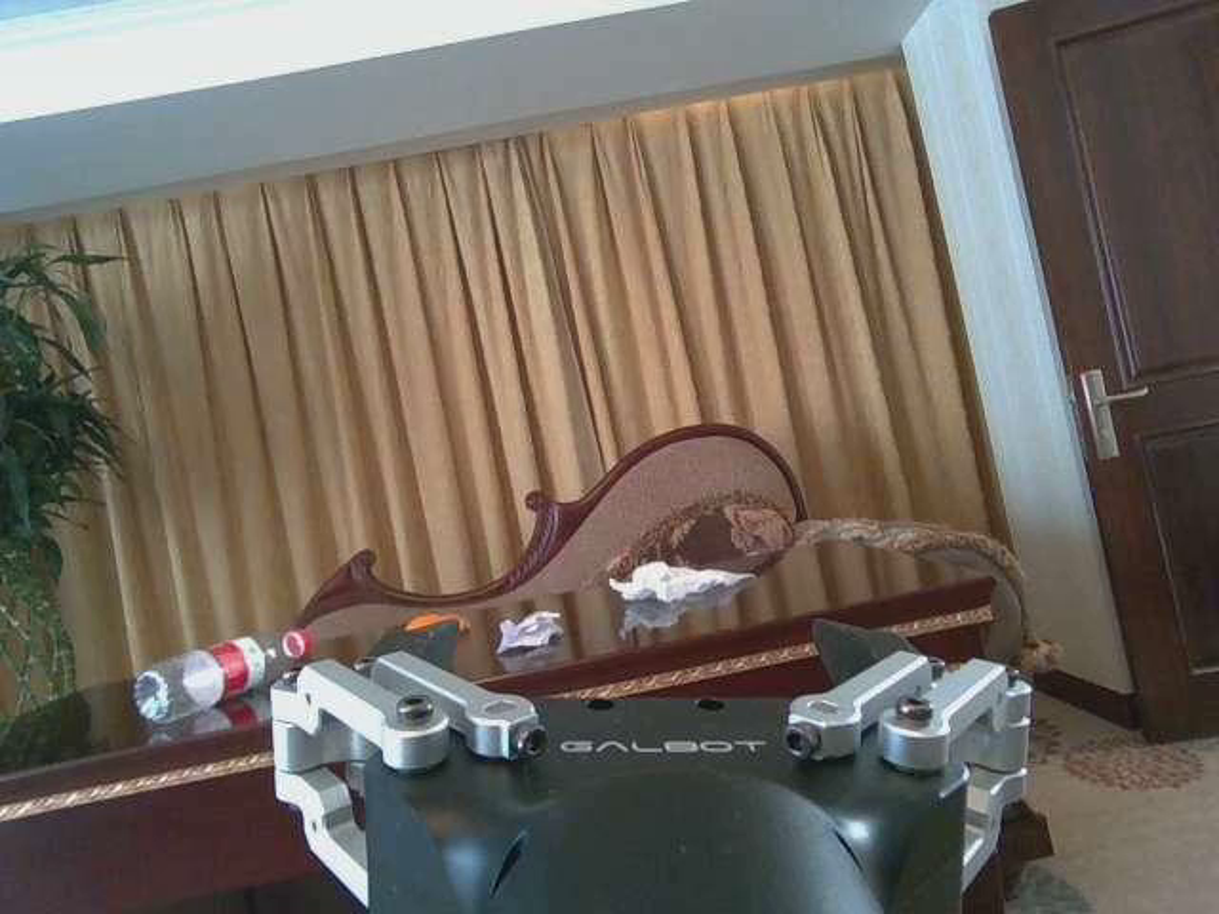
**Question:** Would the bottle seen at column 193, row 680 make it through a 100 millimeters-wide passage? (Y/N)
**Answer:** Y

**Question:** distance camera the small white scrap seen at column 536, row 629
Answer in mm.
**Answer:** 797 millimeters

